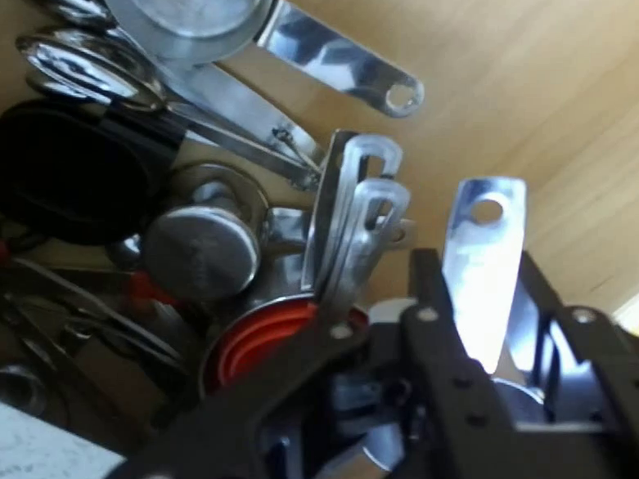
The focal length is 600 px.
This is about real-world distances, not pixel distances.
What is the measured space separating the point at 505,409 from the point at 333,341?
0.04 metres

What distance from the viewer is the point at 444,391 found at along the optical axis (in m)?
0.09

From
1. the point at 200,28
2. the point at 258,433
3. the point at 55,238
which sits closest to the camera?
the point at 258,433

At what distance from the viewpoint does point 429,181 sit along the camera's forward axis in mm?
266

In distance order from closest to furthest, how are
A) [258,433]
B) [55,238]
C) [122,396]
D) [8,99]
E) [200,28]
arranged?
1. [258,433]
2. [200,28]
3. [8,99]
4. [55,238]
5. [122,396]

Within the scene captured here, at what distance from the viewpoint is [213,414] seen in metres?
0.10

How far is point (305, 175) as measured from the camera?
0.24 meters

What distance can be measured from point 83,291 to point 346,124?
13.3cm

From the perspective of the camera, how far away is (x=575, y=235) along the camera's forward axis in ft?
0.79

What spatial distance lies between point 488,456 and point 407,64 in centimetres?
18.7

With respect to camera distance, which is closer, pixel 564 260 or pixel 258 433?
pixel 258 433

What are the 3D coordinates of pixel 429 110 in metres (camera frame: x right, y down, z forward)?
(0.046, -0.054, 0.248)

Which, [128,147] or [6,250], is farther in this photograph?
[6,250]

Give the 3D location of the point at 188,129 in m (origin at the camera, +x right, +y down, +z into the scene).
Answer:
(-0.050, -0.043, 0.235)

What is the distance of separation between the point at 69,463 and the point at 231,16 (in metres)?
0.15

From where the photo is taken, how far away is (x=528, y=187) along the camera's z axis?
0.894 ft

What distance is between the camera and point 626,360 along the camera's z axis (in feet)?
0.33

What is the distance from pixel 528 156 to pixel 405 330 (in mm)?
172

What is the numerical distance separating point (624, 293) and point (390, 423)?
126 mm

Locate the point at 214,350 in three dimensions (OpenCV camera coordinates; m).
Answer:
(-0.042, 0.045, 0.247)

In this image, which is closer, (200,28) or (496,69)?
(200,28)

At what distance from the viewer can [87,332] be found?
287mm

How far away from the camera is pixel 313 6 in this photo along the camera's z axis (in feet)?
0.72
